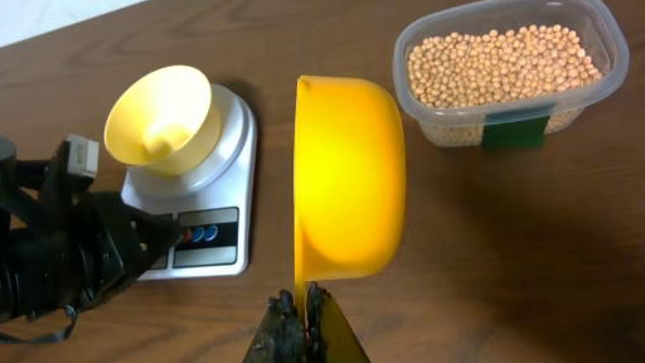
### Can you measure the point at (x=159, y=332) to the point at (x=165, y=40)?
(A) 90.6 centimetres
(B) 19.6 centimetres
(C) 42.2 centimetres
C

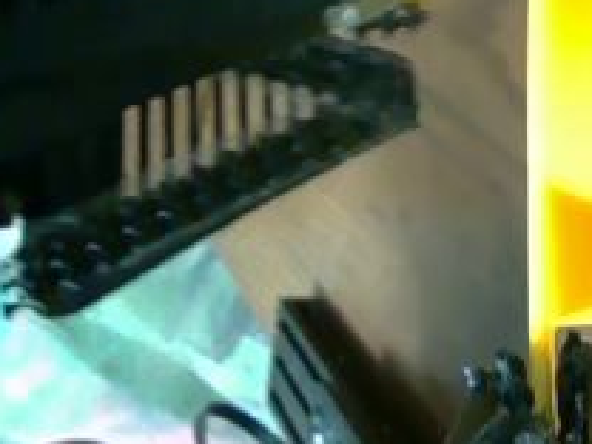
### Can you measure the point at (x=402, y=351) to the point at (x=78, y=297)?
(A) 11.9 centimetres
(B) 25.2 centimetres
B

